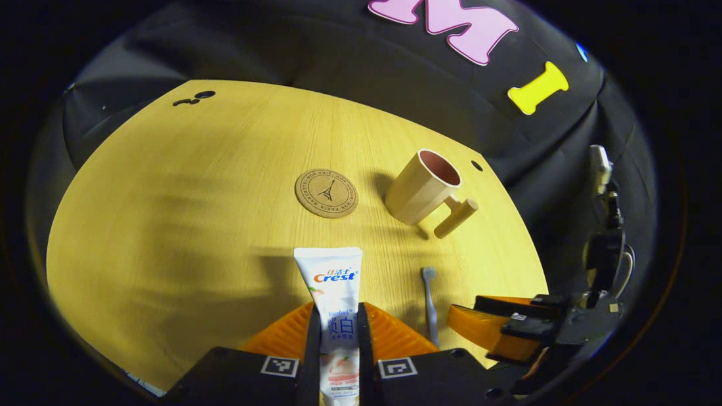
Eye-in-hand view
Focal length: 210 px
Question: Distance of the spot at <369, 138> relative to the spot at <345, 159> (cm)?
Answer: 11.8cm.

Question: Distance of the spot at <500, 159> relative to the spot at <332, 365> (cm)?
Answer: 93.8cm.

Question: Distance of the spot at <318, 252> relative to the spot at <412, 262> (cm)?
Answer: 19.0cm.

